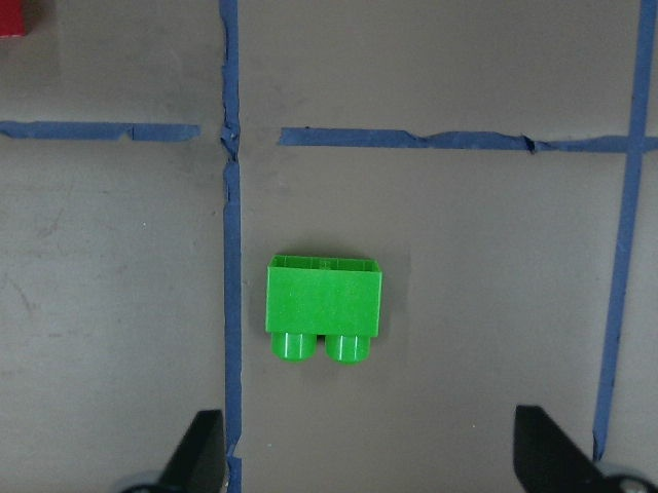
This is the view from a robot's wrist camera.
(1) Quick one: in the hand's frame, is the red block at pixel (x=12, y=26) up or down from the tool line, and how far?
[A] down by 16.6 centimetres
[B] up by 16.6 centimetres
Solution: B
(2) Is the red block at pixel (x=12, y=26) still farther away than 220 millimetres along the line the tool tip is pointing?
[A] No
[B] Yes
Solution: A
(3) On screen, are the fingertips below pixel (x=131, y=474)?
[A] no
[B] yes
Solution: A
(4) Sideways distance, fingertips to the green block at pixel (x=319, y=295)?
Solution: left by 1.9 centimetres
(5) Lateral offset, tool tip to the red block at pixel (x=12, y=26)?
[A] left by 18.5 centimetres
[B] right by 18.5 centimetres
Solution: A
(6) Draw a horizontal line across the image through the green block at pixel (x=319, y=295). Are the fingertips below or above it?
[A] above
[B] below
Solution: B
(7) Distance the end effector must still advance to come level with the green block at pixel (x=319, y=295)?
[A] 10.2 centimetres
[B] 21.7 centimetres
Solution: A
